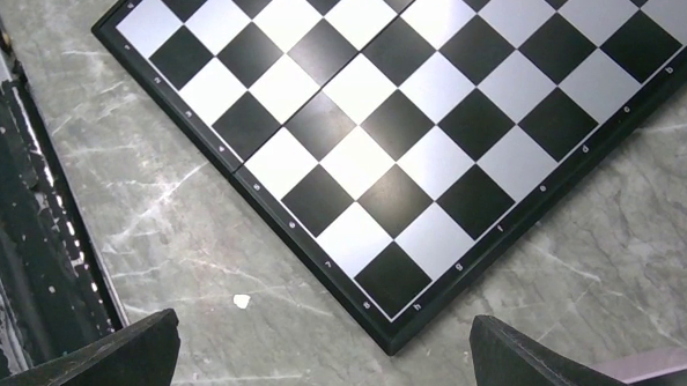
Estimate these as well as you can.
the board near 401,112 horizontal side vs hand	Right.
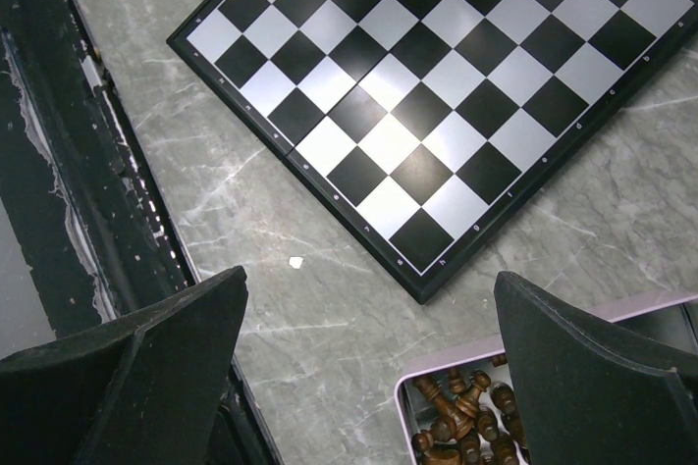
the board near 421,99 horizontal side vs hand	Right.
